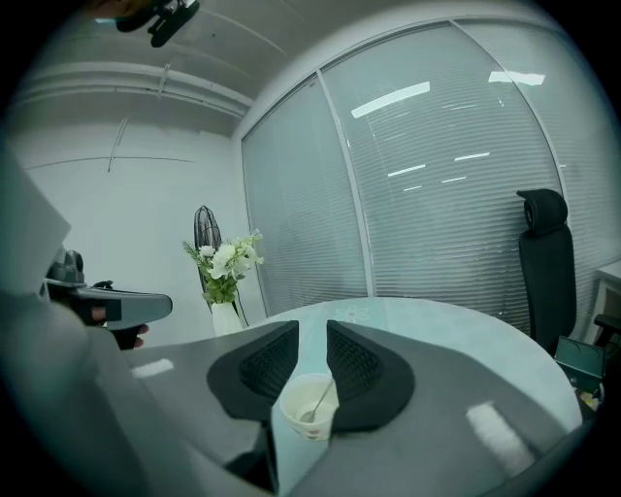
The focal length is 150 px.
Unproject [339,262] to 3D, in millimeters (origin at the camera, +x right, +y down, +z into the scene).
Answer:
(167, 83, 861)

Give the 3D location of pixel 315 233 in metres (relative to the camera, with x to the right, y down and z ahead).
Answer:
(0.031, -0.098, 0.938)

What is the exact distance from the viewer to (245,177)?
1.397m

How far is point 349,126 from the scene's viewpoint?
2.259 feet

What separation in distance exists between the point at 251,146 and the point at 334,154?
1030 mm

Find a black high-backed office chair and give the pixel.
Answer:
(545, 261)

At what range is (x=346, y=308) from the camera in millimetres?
647

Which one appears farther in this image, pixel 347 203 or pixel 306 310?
pixel 347 203

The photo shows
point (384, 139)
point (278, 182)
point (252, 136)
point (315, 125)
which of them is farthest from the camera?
point (252, 136)

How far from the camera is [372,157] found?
657mm

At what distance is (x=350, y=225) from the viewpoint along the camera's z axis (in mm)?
786

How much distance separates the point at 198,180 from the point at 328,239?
1486 millimetres

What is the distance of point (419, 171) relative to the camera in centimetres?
53.7

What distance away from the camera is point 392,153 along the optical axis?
59.3 cm

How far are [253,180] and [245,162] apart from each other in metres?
0.294

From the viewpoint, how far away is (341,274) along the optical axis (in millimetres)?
863

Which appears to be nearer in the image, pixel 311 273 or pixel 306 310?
pixel 306 310

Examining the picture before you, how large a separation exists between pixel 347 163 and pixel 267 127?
97.1 cm
